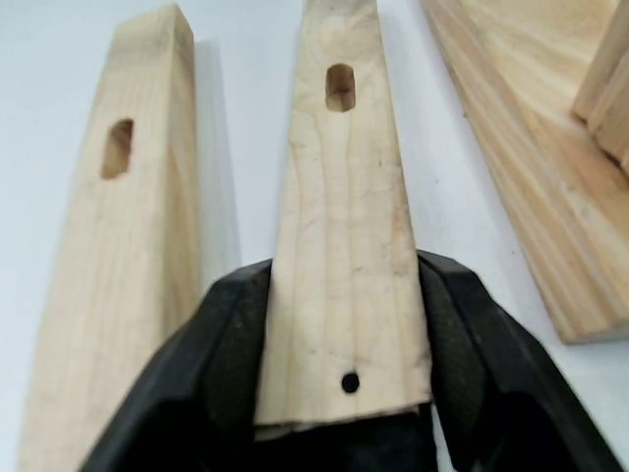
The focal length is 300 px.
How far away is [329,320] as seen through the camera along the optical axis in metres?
0.077

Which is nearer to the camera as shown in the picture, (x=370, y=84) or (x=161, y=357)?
(x=161, y=357)

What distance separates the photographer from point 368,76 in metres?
0.117

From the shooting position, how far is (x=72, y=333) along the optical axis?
0.269 feet

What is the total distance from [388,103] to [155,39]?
0.127 meters

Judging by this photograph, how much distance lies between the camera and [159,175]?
0.106 metres

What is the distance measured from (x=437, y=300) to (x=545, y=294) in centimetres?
4.8

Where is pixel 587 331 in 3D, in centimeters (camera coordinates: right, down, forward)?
(7.0, 2.2, 8.0)

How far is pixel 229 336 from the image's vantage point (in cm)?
6.2

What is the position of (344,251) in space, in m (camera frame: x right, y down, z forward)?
(0.005, 0.000, 0.086)

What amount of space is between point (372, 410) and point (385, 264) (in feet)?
0.120

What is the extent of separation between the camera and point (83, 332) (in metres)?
0.082

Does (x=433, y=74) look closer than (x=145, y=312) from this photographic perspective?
No

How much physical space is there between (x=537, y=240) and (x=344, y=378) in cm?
7.6

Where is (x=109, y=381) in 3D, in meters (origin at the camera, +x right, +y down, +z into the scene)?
(-0.055, 0.033, 0.075)

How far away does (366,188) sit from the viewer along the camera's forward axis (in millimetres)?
95

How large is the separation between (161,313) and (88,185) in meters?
0.063

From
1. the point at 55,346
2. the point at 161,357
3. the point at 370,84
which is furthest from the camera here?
the point at 370,84

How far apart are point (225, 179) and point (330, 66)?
0.065m

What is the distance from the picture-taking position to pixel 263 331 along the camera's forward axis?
0.079 meters

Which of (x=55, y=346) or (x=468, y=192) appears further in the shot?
(x=468, y=192)

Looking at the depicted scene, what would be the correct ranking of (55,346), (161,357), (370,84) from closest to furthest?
1. (161,357)
2. (55,346)
3. (370,84)

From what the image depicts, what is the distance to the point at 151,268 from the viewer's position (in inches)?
3.50
